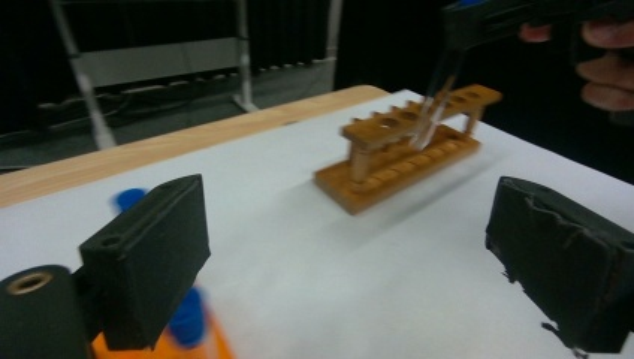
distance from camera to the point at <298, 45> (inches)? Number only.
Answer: 98.9
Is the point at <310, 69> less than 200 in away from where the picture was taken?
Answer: Yes.
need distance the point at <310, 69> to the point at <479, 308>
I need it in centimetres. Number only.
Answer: 253.4
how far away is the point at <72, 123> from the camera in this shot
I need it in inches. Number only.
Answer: 65.6
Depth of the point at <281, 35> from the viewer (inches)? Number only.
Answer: 93.1
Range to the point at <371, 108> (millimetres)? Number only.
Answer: 545
